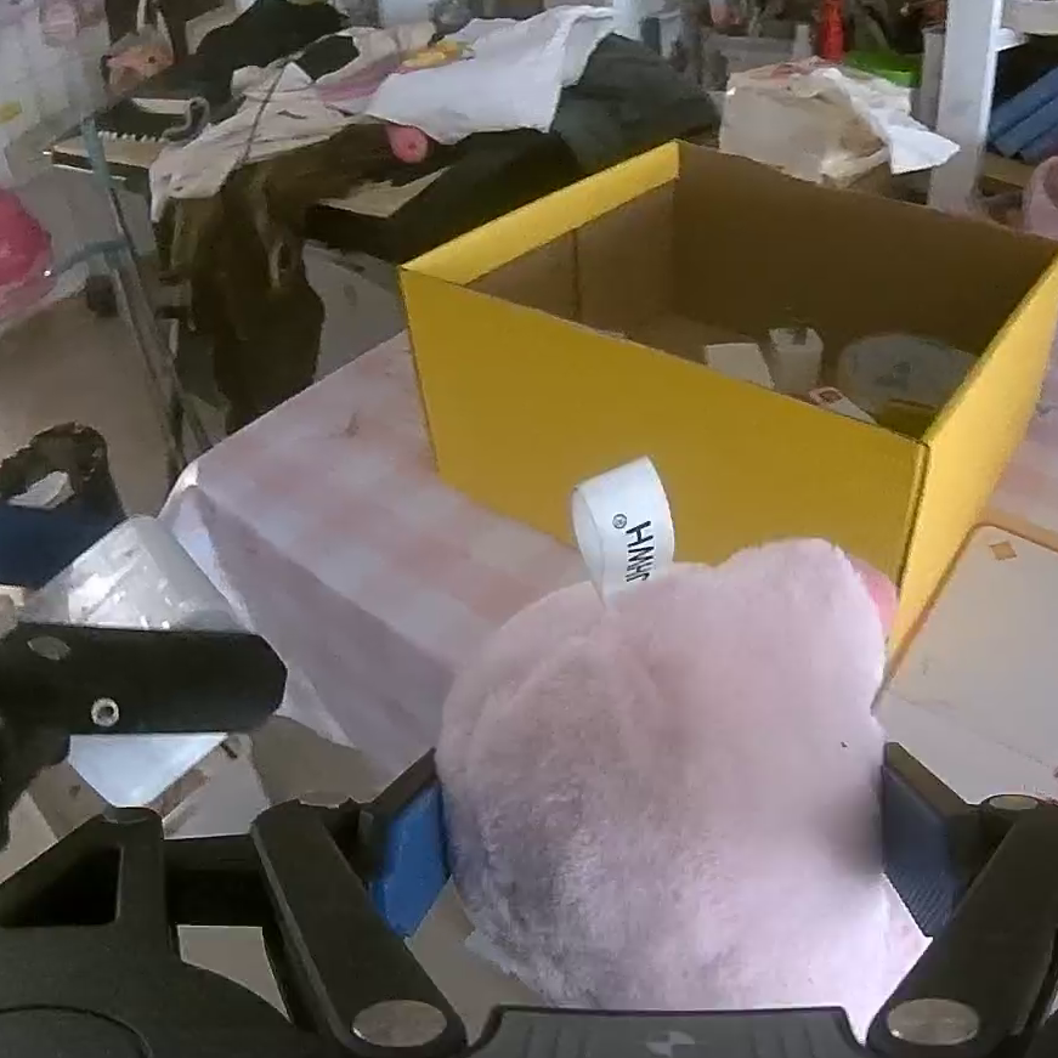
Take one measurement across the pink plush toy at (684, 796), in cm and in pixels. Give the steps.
True span ≈ 5.4 cm
Edges: (448, 817), (878, 780)
Span in pixels = √((878 - 448)² + (817 - 780)²) = 432 px
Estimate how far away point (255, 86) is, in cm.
80.9
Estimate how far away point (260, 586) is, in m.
0.450
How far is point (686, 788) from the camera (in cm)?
10.2
